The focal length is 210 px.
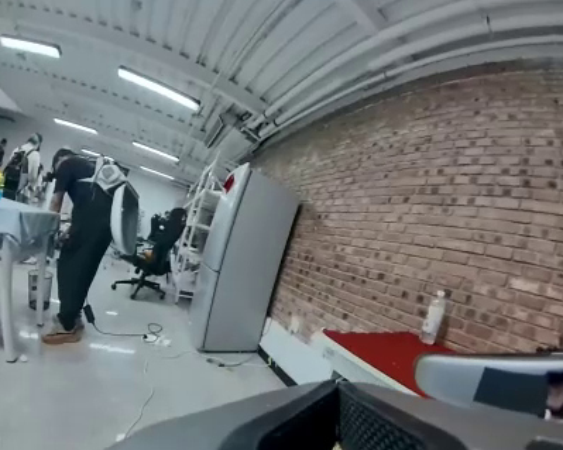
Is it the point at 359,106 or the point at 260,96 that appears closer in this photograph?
the point at 359,106

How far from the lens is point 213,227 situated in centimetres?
189.9

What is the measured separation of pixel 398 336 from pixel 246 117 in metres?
3.708

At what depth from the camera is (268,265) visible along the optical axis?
5.866 feet

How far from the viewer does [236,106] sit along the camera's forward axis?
332.7 centimetres

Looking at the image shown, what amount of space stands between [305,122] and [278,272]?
1891mm

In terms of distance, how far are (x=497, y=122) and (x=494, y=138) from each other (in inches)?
4.93

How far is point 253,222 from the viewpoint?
1.717 m

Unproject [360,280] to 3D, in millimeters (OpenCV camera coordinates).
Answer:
(460, 316, 1157)

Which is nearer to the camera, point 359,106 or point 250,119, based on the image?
point 359,106

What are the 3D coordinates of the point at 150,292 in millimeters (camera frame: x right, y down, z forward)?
(-1781, 807, 2641)

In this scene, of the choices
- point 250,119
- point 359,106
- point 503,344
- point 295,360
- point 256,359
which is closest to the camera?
point 503,344

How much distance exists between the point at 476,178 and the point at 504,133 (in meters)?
0.317

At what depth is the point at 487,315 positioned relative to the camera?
538mm

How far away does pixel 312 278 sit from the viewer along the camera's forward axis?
4.981ft

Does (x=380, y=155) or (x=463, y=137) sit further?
(x=380, y=155)

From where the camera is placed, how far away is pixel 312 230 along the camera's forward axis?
5.630 ft

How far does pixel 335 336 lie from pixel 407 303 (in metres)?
0.608

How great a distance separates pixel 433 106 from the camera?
1.146m

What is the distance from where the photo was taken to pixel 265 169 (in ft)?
10.203

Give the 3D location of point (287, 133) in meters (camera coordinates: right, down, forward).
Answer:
(0.047, -1.286, 3.013)

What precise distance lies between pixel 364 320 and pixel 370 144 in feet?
4.170

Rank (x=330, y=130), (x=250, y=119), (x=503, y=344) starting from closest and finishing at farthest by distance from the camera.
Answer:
(x=503, y=344)
(x=330, y=130)
(x=250, y=119)
